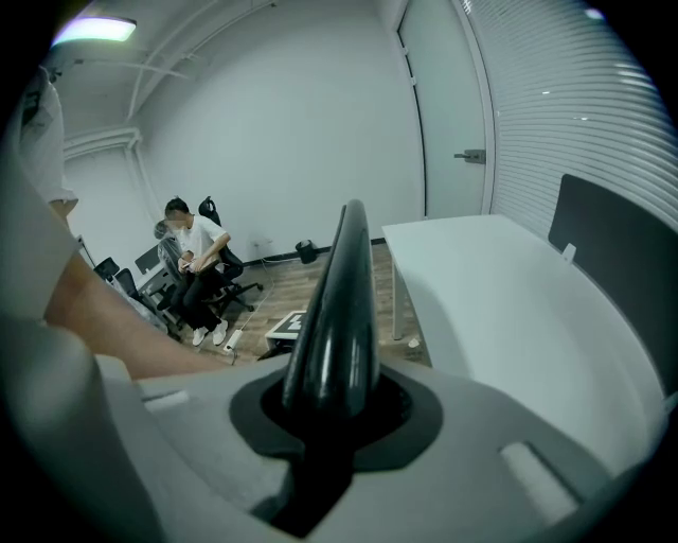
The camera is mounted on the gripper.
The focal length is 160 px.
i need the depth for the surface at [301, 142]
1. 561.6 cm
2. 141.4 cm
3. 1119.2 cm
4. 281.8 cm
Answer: 2.
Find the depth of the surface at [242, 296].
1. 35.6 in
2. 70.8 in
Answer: 2.
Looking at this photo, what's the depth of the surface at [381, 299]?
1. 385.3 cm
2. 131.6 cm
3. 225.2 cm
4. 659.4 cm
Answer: 2.
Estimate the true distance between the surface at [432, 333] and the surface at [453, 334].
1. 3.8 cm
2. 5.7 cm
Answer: 1.
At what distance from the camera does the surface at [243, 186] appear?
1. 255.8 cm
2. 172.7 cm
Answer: 2.
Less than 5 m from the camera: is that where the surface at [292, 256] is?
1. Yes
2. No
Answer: 1.
